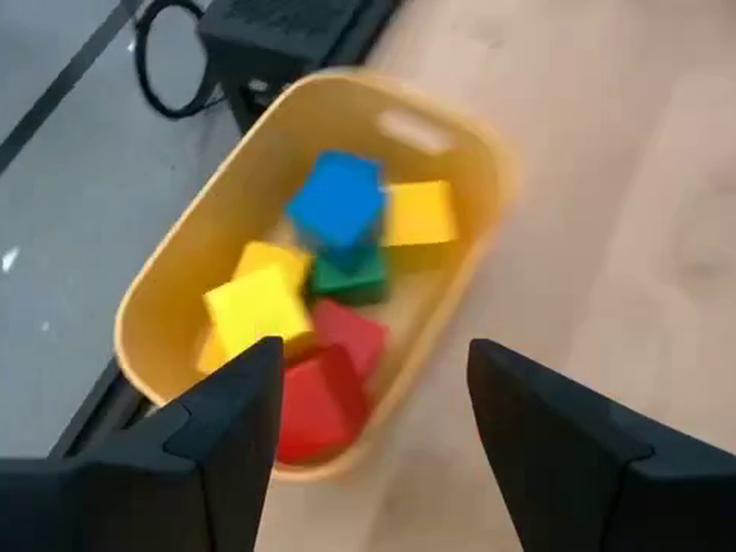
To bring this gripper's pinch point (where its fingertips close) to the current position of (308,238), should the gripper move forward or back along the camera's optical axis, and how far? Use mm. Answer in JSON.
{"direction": "forward", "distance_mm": 85}

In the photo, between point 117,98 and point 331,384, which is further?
point 117,98

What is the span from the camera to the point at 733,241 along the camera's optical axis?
0.239m

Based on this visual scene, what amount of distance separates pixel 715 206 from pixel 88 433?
11.85 inches

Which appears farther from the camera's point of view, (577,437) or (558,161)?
(558,161)

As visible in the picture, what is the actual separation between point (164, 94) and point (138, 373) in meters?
1.260

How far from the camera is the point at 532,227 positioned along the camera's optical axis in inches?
9.63

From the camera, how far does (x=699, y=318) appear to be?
0.743 feet

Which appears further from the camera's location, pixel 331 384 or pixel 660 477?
pixel 331 384

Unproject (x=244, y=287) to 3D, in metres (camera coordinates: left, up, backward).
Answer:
(0.046, -0.004, -0.181)

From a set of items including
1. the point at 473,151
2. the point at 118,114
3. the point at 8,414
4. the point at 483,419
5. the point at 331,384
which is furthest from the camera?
the point at 118,114

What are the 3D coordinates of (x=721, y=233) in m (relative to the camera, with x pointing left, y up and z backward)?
(-0.163, 0.019, -0.241)

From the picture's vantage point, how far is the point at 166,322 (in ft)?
0.624

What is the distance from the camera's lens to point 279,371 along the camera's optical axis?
0.093 metres

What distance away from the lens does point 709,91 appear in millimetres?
269

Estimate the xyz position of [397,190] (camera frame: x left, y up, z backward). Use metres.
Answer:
(-0.012, 0.037, -0.216)

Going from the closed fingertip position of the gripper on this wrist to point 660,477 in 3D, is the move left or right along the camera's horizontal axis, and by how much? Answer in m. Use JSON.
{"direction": "right", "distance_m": 0.030}

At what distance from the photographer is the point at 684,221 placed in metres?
0.243

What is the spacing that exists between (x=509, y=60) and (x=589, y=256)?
0.121 m

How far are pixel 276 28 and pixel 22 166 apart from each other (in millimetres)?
971

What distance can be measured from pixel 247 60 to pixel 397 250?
57.8cm

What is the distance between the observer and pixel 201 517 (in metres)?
0.057

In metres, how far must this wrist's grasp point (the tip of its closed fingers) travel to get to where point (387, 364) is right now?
0.107

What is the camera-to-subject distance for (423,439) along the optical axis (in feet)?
0.693

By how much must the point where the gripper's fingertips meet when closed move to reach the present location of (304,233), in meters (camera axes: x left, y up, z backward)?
(0.027, 0.036, -0.082)

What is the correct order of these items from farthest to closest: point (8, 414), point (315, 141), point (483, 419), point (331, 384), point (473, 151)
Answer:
point (8, 414) > point (315, 141) > point (473, 151) > point (331, 384) > point (483, 419)

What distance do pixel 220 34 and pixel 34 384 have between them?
856mm
